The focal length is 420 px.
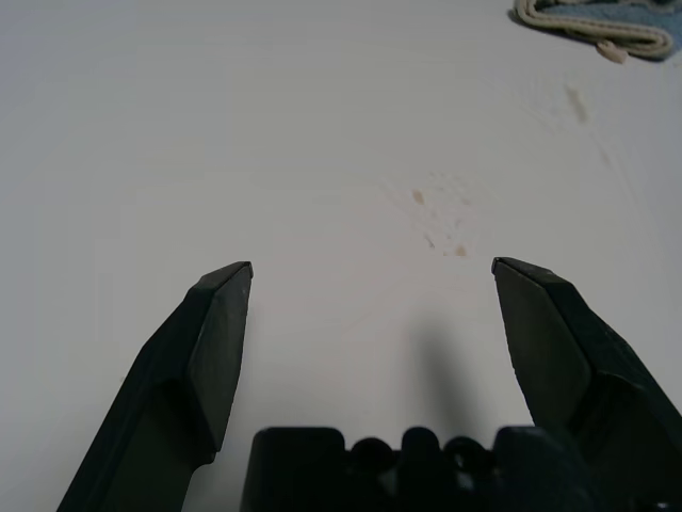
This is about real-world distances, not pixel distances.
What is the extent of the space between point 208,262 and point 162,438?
11.3cm

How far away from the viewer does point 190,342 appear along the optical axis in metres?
0.080

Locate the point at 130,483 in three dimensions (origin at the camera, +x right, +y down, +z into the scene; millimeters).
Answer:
(-33, 35, 64)

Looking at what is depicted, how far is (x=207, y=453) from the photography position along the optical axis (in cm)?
8.9

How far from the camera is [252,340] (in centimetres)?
16.0

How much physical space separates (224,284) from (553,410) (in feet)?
0.258

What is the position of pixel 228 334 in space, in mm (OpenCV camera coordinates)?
(-27, 18, 99)

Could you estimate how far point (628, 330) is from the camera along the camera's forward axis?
7.33 inches

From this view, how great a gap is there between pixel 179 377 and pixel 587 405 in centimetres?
7.7

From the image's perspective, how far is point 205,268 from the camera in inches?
7.01

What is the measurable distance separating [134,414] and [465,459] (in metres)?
0.053

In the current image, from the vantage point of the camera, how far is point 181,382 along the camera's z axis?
0.074m

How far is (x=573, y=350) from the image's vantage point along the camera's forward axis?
0.278 feet

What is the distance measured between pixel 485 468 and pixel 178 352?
5.6cm

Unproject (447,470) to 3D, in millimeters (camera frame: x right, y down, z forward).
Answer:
(15, 31, 60)

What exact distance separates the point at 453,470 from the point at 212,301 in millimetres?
59

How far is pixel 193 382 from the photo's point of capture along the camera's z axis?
3.03 inches

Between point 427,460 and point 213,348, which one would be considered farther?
point 213,348

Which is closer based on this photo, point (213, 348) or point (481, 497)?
point (481, 497)

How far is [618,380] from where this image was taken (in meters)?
0.077
